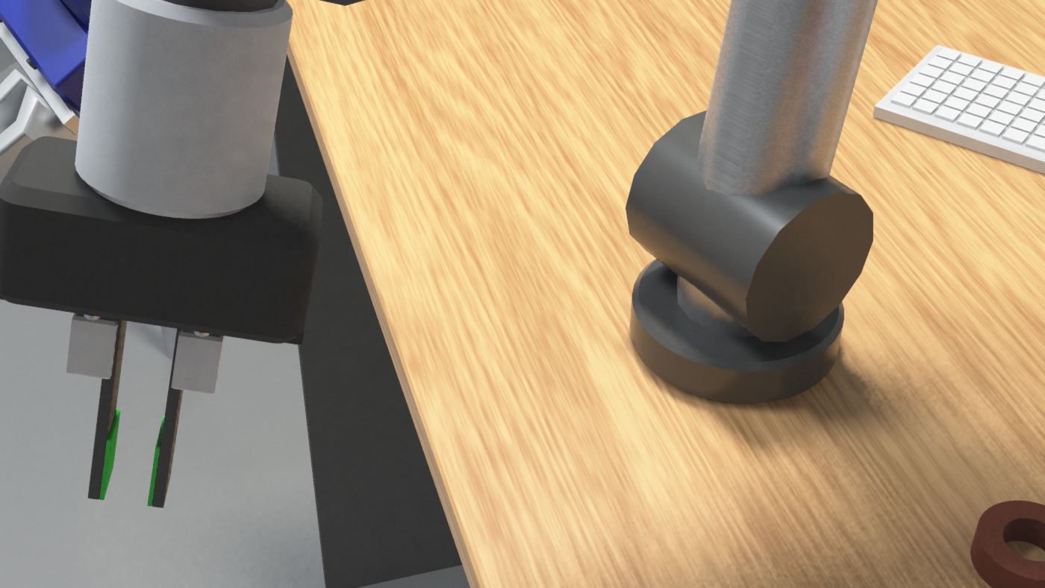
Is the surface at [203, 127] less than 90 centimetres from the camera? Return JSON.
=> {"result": true}
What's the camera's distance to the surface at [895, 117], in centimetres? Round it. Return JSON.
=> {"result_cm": 118}
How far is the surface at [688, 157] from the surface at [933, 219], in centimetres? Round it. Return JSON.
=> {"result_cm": 28}
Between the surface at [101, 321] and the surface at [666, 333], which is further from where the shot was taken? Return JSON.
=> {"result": "surface at [666, 333]"}
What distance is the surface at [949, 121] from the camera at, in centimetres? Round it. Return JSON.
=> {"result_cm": 116}
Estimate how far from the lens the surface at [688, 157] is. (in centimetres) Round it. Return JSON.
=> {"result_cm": 89}
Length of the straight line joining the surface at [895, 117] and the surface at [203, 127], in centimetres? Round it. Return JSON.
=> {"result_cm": 86}
